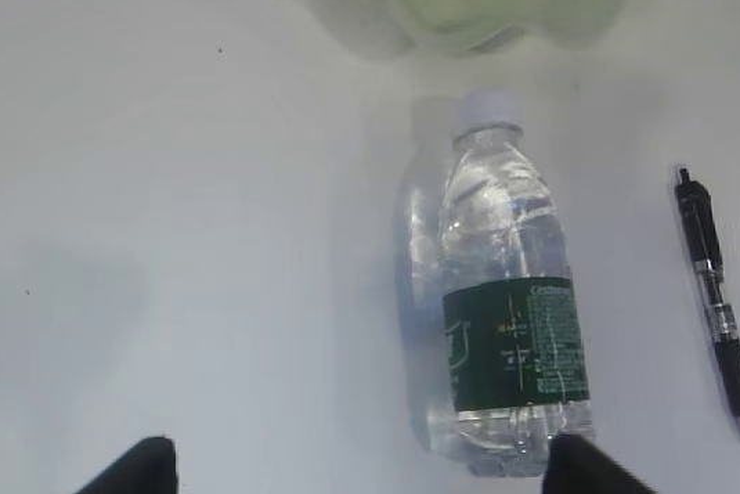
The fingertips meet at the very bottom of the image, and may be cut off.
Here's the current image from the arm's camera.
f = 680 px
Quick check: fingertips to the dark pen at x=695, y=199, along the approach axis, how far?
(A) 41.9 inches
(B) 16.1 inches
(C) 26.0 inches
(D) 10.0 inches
(D)
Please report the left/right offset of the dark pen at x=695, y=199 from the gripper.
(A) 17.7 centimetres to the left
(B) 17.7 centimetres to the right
(B)
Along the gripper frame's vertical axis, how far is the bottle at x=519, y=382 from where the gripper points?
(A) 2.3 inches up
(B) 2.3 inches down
(B)
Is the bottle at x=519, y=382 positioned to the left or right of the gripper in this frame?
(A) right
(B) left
(A)
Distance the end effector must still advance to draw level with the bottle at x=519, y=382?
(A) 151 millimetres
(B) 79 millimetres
(A)
